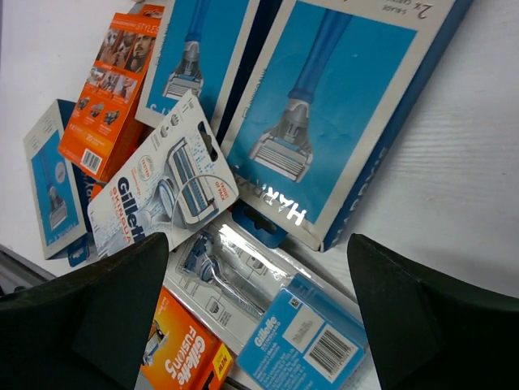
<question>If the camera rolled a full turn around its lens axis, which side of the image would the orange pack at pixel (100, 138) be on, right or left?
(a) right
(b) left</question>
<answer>(b) left</answer>
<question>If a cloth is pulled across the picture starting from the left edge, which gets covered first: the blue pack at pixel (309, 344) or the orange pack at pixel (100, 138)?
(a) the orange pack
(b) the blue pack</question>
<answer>(a) the orange pack</answer>
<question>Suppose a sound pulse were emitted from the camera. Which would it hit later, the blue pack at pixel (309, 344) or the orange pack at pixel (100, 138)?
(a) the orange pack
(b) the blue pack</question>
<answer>(a) the orange pack</answer>
